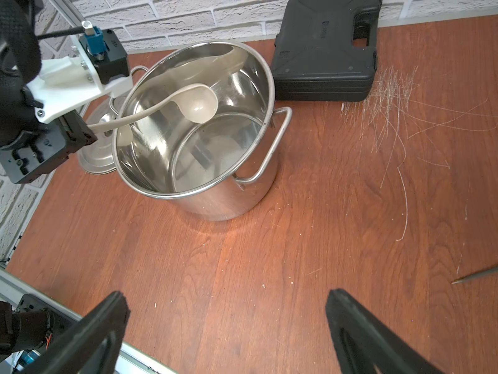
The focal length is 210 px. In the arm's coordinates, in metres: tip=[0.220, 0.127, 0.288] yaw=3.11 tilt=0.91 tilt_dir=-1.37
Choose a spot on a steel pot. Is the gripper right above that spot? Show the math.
Steel pot: at (269, 97)
Spot straight below the gripper: (278, 289)
Offset right in the picture ≈ 0.019 m, after correcting for the viewing angle (in raw pixels, the point is left of the landing spot)
Offset up in the picture ≈ 0.217 m
Picture right, in the arm's axes = (cos(yaw), sin(yaw)) = (cos(3.11), sin(3.11)) = (-1.000, 0.032)
Picture up, in the arm's axes = (-sin(yaw), cos(yaw)) = (-0.032, -1.000)
Move = offset right * picture right + offset up * picture up = 0.019 * (-1.000, 0.032) + 0.217 * (-0.032, -1.000) = (-0.026, -0.216) m
New position = tip + move = (0.220, 0.127) + (-0.026, -0.216) = (0.194, -0.089) m
Length of the move = sqrt((-0.026)^2 + (-0.216)^2) = 0.218 m
Lined up (within 0.02 m)? 0.218 >= 0.02, so no
